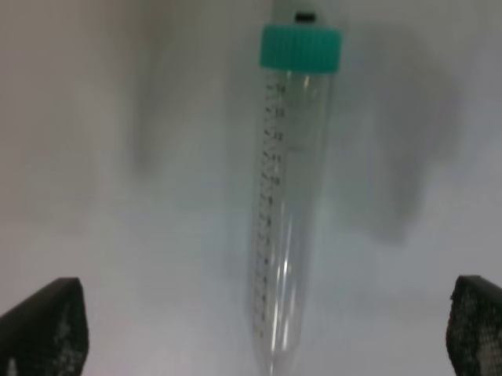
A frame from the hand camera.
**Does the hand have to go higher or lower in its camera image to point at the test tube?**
Up

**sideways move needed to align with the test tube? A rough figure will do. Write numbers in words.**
One centimetre right

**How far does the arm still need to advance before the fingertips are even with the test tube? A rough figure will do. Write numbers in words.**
Four centimetres

